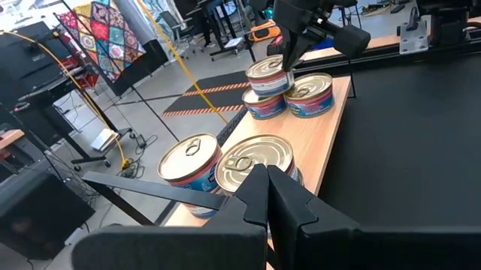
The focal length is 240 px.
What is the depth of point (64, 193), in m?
1.890
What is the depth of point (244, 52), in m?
4.040
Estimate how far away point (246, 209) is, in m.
0.066
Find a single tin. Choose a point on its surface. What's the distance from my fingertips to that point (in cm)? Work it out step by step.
Where the fingertips would meet: pixel (265, 179), depth ≈ 11.0 cm
Single tin: pixel (310, 94), depth ≈ 41.2 cm
Forward = object depth - fingertip depth = 41.2 - 11.0 = 30.2 cm
Right of the fingertips ≈ 10.4 cm
Down from the fingertips ≈ -9.1 cm
Distance = √(forward² + right² + down²) = √(30.2² + 10.4² + (-9.1)²) = 33.2 cm
